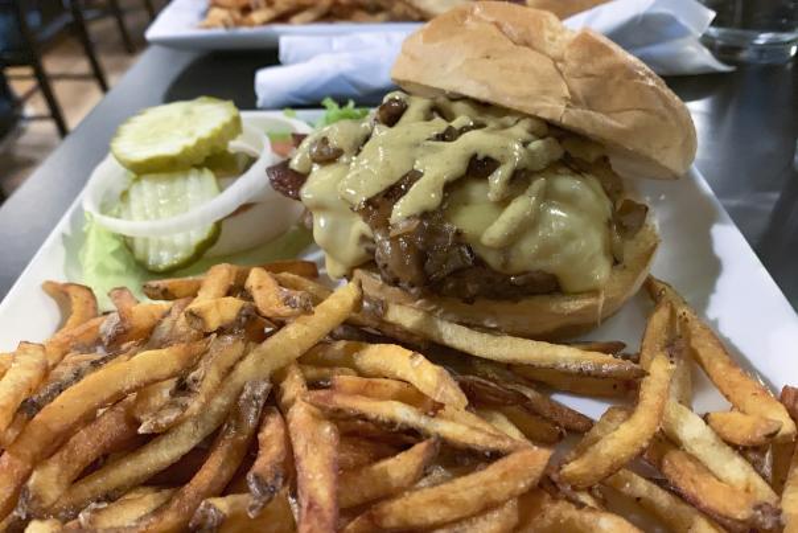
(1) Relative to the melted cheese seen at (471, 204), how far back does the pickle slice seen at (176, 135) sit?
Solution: The gap is 8.4 cm.
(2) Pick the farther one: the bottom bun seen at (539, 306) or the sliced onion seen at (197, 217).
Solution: The sliced onion is the more distant one.
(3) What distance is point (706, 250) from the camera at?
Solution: About 39.9 cm from the camera.
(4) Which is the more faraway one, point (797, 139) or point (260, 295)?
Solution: My answer is point (797, 139).
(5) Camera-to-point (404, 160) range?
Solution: Roughly 36.4 cm from the viewpoint.
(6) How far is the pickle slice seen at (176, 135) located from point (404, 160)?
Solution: My estimate is 12.2 cm.
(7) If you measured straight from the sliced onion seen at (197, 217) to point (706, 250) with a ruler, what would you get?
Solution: Approximately 18.3 cm.
